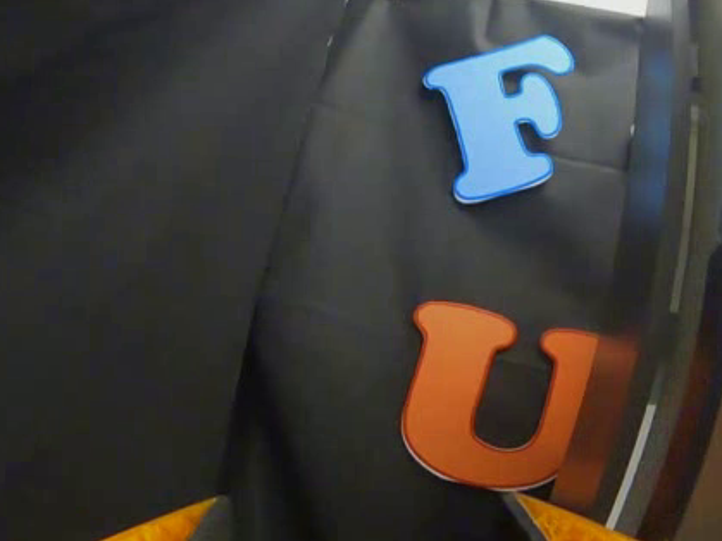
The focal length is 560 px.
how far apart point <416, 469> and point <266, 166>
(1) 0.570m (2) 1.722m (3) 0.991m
(1)

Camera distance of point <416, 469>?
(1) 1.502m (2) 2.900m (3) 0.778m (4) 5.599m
(3)

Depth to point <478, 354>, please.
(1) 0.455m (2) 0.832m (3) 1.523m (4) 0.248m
(2)

